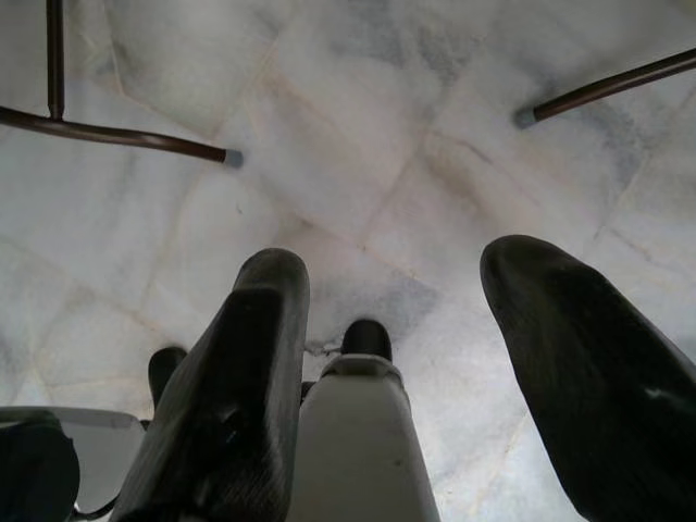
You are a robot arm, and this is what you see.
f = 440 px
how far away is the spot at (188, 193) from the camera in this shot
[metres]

~0.672 m

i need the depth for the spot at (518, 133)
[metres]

~0.644 m

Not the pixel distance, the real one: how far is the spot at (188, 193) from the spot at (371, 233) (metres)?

~0.286 m

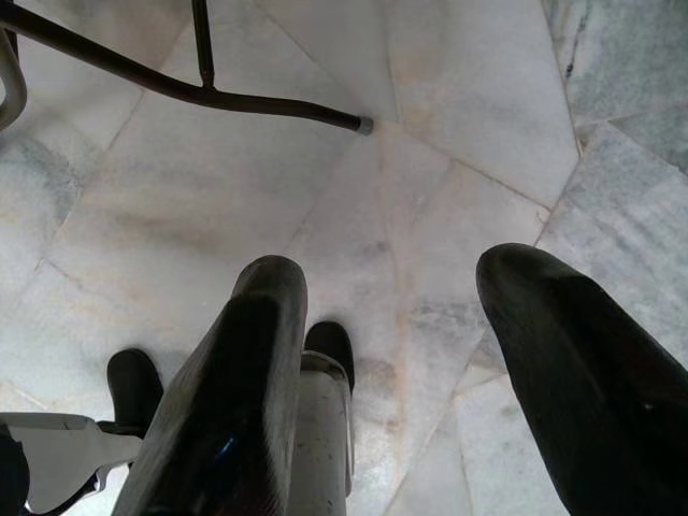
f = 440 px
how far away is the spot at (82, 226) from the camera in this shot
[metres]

~0.660 m

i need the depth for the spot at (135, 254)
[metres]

~0.654 m

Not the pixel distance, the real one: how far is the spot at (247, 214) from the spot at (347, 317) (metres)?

~0.215 m

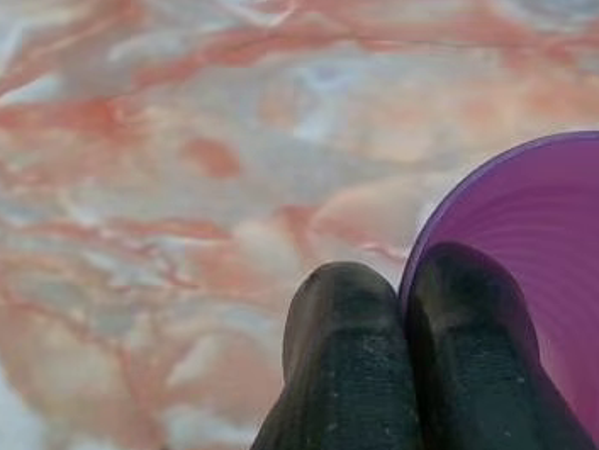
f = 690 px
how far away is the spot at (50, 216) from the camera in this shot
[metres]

~0.260 m

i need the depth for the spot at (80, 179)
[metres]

~0.274 m

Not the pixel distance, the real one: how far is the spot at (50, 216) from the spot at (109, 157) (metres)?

~0.037 m

